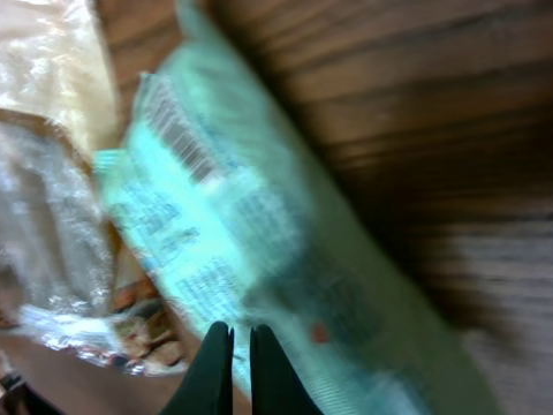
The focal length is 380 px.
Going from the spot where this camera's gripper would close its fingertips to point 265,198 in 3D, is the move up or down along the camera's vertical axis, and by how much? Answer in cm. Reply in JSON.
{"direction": "up", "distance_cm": 3.6}

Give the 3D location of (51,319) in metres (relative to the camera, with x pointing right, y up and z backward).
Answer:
(-0.108, -0.054, -0.171)

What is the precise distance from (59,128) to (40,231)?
51 mm

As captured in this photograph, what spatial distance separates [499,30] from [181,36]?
0.244 ft

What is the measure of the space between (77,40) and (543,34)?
0.409 feet

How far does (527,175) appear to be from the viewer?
7.4cm

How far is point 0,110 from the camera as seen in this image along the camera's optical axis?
4.81 inches

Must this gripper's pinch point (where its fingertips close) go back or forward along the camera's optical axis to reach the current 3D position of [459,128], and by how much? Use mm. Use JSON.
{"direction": "back", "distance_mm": 18}

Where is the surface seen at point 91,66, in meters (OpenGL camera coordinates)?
(-0.063, 0.048, -0.122)

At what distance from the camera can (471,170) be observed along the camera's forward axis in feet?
0.26

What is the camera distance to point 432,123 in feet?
0.26

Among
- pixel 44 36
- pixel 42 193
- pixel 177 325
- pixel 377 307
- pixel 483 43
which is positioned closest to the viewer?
pixel 483 43

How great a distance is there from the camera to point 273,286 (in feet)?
0.30

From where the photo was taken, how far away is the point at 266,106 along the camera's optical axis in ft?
0.29

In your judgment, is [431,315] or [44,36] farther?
[44,36]

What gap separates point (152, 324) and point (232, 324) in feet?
0.32

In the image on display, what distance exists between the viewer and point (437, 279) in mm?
96

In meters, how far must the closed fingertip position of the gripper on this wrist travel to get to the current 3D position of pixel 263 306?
0.01

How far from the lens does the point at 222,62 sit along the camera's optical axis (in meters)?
0.09

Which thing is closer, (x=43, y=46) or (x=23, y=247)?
(x=43, y=46)

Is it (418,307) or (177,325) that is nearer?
(418,307)

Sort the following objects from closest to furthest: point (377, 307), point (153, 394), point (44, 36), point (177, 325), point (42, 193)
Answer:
point (377, 307)
point (44, 36)
point (42, 193)
point (177, 325)
point (153, 394)

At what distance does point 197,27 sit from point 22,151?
88 millimetres

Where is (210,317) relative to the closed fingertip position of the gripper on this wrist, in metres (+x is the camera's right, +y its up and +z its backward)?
(-0.013, 0.003, -0.012)

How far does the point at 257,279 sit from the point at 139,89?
73mm

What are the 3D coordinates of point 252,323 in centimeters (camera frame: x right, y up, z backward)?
(-0.6, -3.1, -9.8)

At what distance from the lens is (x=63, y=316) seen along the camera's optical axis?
0.17 m
